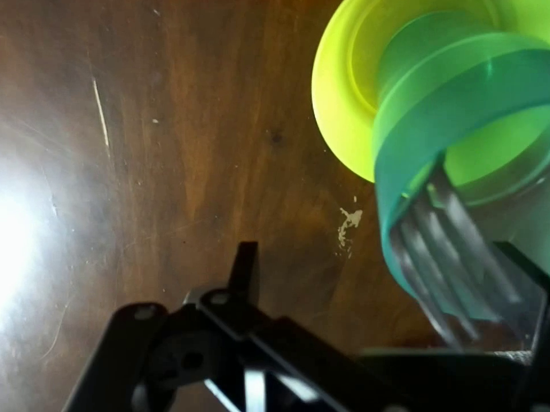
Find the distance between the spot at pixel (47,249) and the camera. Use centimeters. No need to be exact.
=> Roughly 36 cm.
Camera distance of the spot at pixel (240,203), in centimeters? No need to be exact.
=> Estimated at 31 cm.
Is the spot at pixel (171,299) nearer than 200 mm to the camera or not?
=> no
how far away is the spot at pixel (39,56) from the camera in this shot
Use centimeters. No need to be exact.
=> Roughly 26 cm from the viewpoint.
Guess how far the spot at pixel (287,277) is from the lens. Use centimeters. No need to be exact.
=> 35 cm.
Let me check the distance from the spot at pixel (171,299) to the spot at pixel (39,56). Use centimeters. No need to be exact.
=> About 22 cm.
